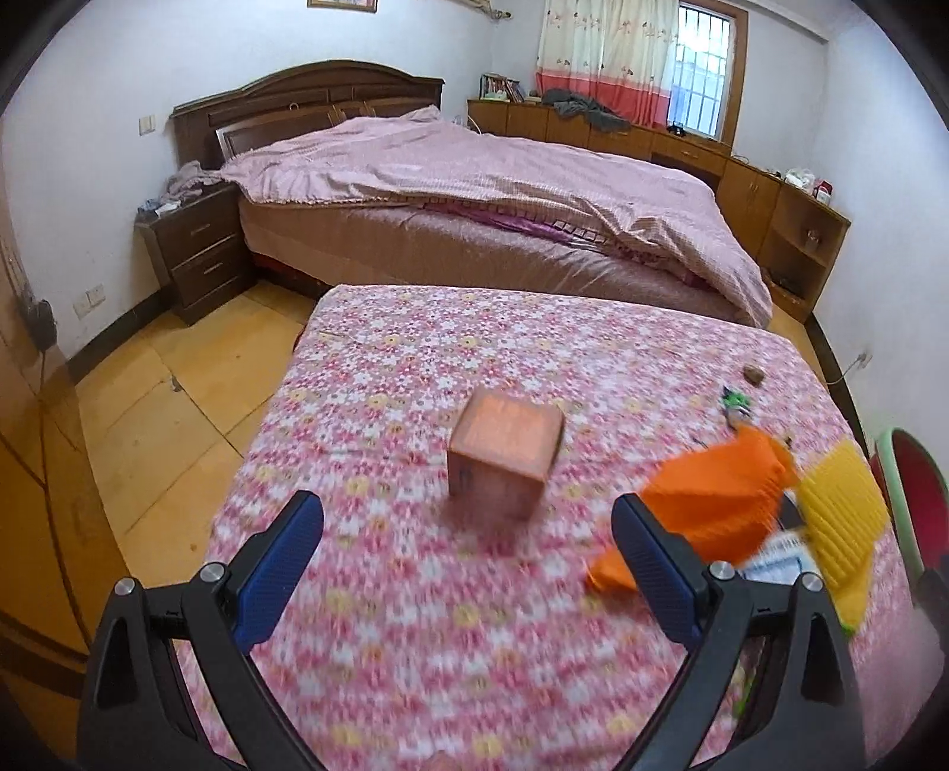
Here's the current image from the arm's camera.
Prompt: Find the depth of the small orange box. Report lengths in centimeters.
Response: 16.2

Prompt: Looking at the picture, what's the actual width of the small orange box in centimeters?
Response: 4.8

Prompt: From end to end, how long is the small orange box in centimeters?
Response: 6.8

